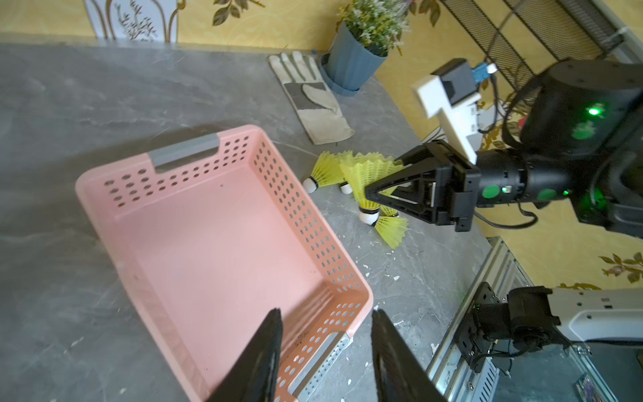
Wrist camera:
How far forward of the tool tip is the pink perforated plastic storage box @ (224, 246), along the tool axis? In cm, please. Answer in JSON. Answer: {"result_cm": 19.3}
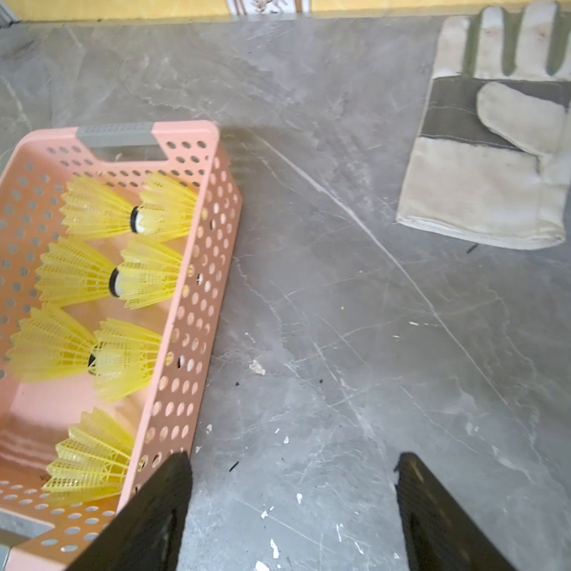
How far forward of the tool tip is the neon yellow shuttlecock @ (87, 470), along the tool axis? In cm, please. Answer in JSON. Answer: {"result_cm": 8.5}
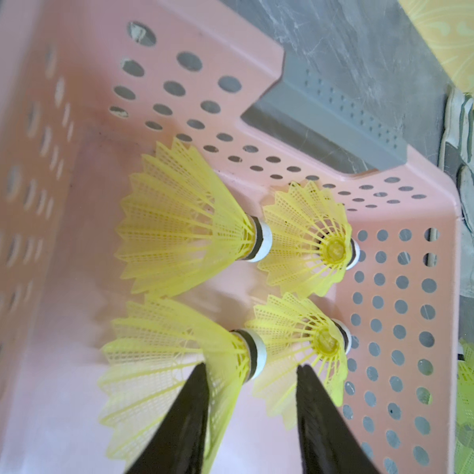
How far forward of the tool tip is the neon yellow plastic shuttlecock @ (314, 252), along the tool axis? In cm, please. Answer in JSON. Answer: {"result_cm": 8.5}
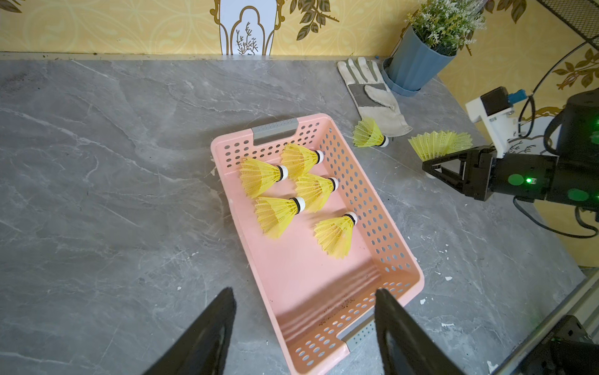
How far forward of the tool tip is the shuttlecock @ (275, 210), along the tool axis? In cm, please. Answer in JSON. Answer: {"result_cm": 19.0}
